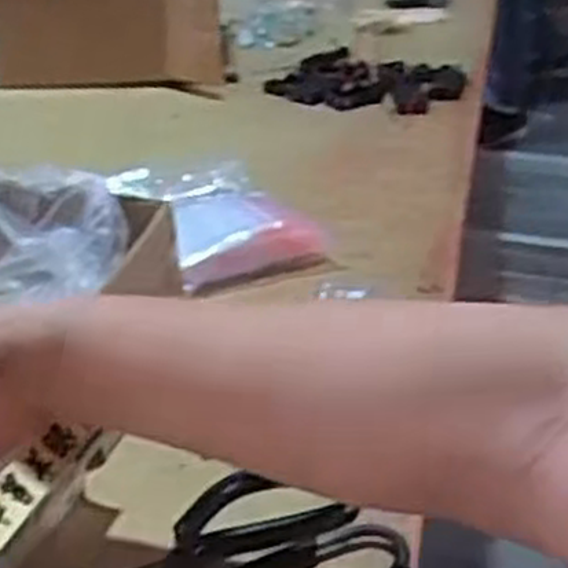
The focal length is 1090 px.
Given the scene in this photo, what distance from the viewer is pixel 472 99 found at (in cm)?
112.9

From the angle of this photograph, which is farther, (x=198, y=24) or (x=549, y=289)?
(x=549, y=289)

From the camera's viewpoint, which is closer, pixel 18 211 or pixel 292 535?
pixel 292 535

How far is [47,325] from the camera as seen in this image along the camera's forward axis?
1.533 feet

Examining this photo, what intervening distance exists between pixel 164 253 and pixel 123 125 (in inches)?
22.52

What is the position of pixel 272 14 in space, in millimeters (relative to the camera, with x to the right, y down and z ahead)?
(-14, -365, 1454)

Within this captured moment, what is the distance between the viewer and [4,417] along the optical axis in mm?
487

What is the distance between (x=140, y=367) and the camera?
1.485ft

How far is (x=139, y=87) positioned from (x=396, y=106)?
29.2cm

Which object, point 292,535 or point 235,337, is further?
point 292,535

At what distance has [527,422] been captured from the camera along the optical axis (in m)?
0.400

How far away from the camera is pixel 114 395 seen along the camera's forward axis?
18.11 inches

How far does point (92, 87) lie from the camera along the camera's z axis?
1.205 meters

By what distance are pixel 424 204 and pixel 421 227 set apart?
56 mm

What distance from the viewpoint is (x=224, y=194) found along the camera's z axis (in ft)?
2.847

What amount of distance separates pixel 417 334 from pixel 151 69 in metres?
0.834

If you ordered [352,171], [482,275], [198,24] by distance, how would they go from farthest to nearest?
[482,275] → [198,24] → [352,171]

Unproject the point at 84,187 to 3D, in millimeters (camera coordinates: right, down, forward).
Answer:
(-133, -64, 714)

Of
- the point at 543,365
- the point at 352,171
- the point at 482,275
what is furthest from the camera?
the point at 482,275

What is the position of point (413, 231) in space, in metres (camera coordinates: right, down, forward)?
(0.100, -0.041, 0.853)

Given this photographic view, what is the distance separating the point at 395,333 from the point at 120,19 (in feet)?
2.706

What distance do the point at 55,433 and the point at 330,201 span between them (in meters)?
0.483

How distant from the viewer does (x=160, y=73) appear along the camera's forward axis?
3.935ft
